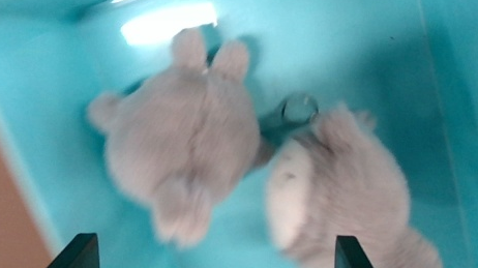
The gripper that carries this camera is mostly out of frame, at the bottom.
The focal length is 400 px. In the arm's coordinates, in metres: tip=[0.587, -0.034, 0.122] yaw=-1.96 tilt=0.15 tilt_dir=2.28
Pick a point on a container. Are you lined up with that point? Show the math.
Container: at (12, 92)
Spot straight below the gripper: (231, 193)
Offset right in the image ≈ -0.105 m
Offset up in the image ≈ 0.062 m
Image right, in the arm's axes = (cos(yaw), sin(yaw)) = (cos(-1.96), sin(-1.96)) = (-0.379, -0.925)
Image up, in the arm's axes = (-sin(yaw), cos(yaw)) = (0.925, -0.379)
Move = offset right * image right + offset up * image up = -0.105 * (-0.379, -0.925) + 0.062 * (0.925, -0.379) = (0.097, 0.074) m
New position = tip + move = (0.587, -0.034) + (0.097, 0.074) = (0.684, 0.040) m
Distance to move = sqrt(0.097^2 + 0.074^2) = 0.122 m
Lined up (within 0.02 m)? 0.122 >= 0.02, so no
